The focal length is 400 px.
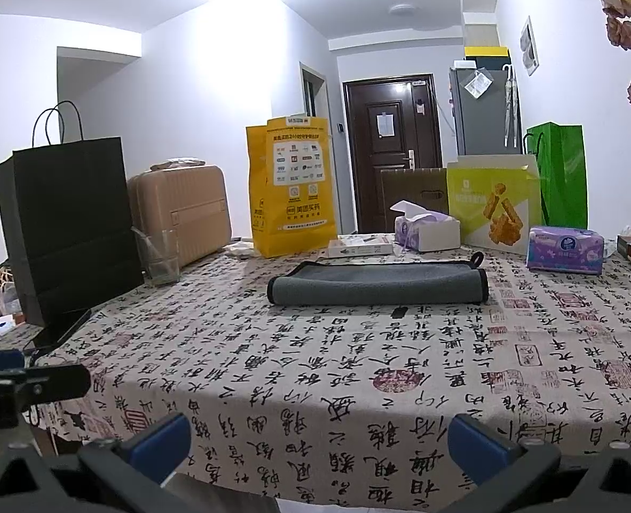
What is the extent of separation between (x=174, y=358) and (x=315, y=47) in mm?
4635

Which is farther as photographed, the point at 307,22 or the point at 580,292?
the point at 307,22

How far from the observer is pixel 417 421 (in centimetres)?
26.8

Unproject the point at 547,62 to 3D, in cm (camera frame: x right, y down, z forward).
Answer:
(128.4, -116.6, 178.8)

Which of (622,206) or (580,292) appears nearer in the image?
(580,292)

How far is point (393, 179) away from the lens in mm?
1569

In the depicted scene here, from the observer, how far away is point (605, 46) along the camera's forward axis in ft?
3.211

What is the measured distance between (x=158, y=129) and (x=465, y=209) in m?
3.415

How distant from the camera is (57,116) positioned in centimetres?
259.9

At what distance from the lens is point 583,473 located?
63mm

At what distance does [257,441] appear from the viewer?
1.041 feet

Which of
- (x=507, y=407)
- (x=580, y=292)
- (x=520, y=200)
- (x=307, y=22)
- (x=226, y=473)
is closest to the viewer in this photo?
(x=507, y=407)

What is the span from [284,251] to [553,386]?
69.3 centimetres

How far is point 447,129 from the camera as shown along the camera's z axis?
4725 mm

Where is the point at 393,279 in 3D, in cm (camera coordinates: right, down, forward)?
(11.5, 3.3, 58.0)

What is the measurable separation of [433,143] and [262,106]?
258.9 centimetres

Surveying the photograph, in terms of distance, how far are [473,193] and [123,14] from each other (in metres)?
3.653

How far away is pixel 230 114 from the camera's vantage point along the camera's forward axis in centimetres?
324.8

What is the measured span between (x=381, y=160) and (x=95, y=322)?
488.8 cm

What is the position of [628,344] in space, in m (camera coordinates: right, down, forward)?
(0.331, 0.077, 0.316)

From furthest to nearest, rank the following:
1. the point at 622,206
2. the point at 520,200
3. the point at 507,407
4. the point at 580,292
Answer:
the point at 622,206
the point at 520,200
the point at 580,292
the point at 507,407

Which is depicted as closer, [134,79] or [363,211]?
[134,79]

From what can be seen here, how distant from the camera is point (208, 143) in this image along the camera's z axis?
3.354 metres
